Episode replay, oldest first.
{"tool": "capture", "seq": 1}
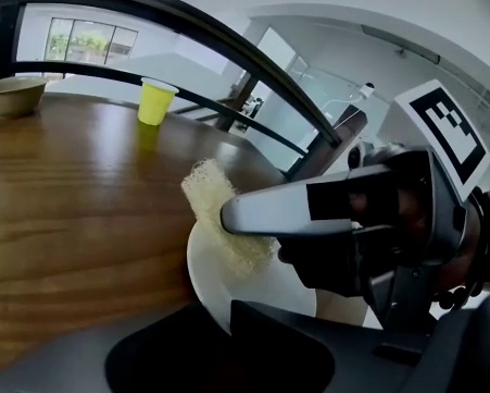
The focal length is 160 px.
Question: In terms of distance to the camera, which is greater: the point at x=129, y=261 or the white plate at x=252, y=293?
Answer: The white plate at x=252, y=293.

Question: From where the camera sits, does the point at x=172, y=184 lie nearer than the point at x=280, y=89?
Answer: Yep.

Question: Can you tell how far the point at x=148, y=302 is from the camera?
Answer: 0.081 metres.

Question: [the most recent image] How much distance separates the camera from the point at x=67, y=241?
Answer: 0.072 metres.

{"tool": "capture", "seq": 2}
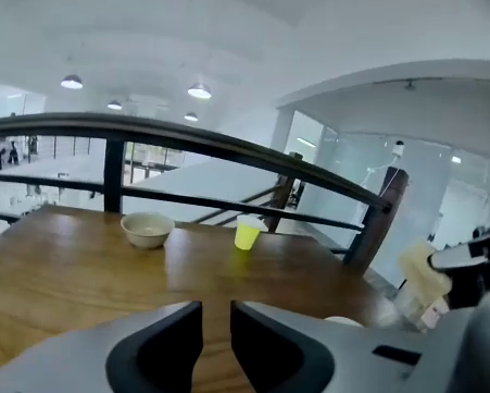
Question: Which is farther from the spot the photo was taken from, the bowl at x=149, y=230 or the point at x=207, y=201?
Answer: The point at x=207, y=201.

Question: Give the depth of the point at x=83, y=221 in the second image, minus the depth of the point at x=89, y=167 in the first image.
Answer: 0.182 metres.

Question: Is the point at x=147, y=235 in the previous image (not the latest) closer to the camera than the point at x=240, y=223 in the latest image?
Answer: Yep.

